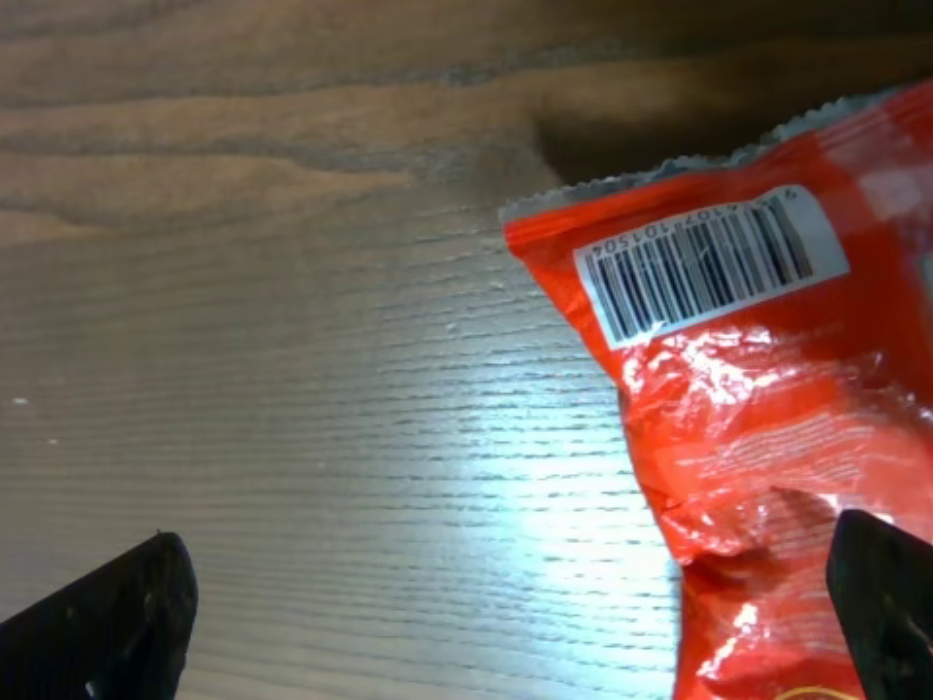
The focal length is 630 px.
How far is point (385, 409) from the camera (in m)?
0.18
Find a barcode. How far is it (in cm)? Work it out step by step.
Pixel: (727, 255)
Endpoints: (590, 301), (828, 222)
Apparent size = sqrt((828 - 590)^2 + (301 - 222)^2) = 251 px
Actual size: about 4.4 cm
Depth = focal length * actual size / apparent size = 630 * 4.4 / 251 = 11.0 cm
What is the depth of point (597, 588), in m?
0.18
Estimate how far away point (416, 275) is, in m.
0.17
